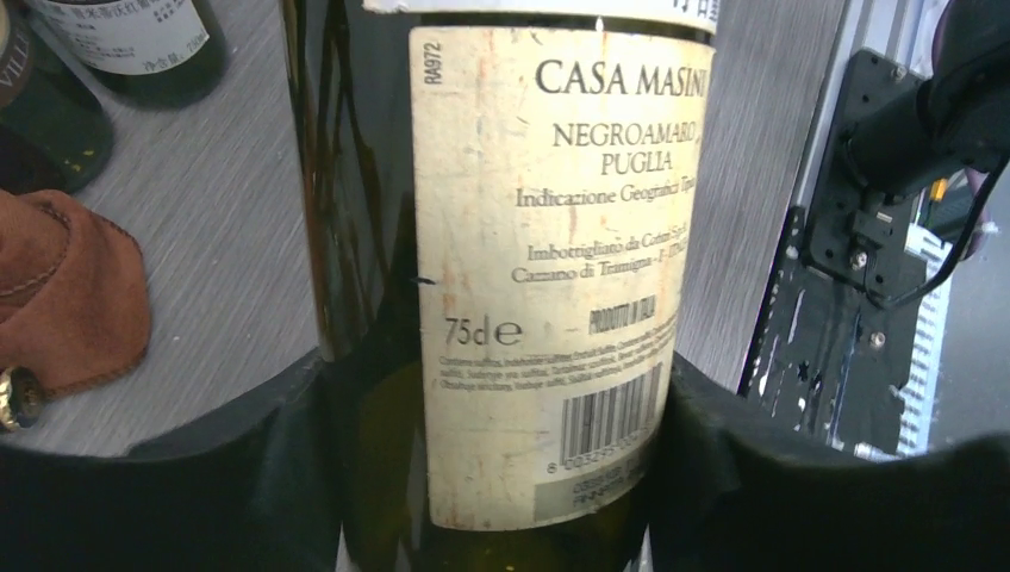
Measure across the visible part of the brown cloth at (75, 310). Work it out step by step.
Real size ≈ 9.5 cm
Endpoints: (75, 200), (75, 392)
Size in the image = 392 - 200 = 192 px
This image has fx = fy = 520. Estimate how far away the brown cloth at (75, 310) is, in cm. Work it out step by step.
Depth = focal length * real size / size in the image = 520 * 9.5 / 192 = 25.7 cm
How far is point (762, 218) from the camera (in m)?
0.356
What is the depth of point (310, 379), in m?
0.108
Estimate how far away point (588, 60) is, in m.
0.068
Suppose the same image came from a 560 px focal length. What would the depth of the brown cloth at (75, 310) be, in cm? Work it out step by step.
Depth = focal length * real size / size in the image = 560 * 9.5 / 192 = 27.7 cm
